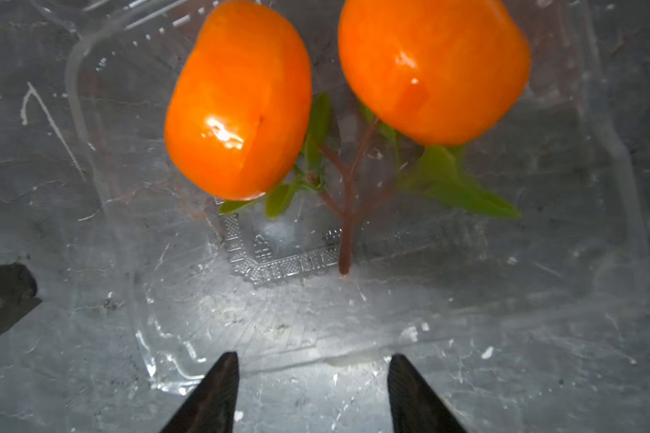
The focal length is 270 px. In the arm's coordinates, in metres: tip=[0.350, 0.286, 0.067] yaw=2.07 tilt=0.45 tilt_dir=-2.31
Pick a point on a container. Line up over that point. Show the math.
Container: pixel (234, 282)
Spot straight below the gripper: (334, 307)
Offset right in the image ~ -0.057 m
Offset up in the image ~ 0.010 m
Image right, in the arm's axes = (cos(yaw), sin(yaw)) = (cos(2.07), sin(2.07)) = (-0.479, 0.878)
Image up, in the arm's axes = (-sin(yaw), cos(yaw)) = (-0.878, -0.479)
Move = offset right * image right + offset up * image up = -0.057 * (-0.479, 0.878) + 0.010 * (-0.878, -0.479) = (0.019, -0.055) m
Goal = tip + move = (0.350, 0.286) + (0.019, -0.055) = (0.369, 0.231) m
Distance to move = sqrt(0.019**2 + (-0.055)**2) = 0.058 m
Already lined up (within 0.02 m)? 0.058 >= 0.02, so no
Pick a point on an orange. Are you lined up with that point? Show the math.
Orange: pixel (237, 121)
Spot straight below the gripper: (334, 307)
Offset right in the image ~ -0.025 m
Offset up in the image ~ 0.076 m
Image right, in the arm's axes = (cos(yaw), sin(yaw)) = (cos(2.07), sin(2.07)) = (-0.479, 0.878)
Image up, in the arm's axes = (-sin(yaw), cos(yaw)) = (-0.878, -0.479)
Move = offset right * image right + offset up * image up = -0.025 * (-0.479, 0.878) + 0.076 * (-0.878, -0.479) = (-0.055, -0.058) m
Goal = tip + move = (0.350, 0.286) + (-0.055, -0.058) = (0.295, 0.228) m
Distance to move = sqrt((-0.055)**2 + (-0.058)**2) = 0.080 m
Lined up (within 0.02 m)? 0.080 >= 0.02, so no
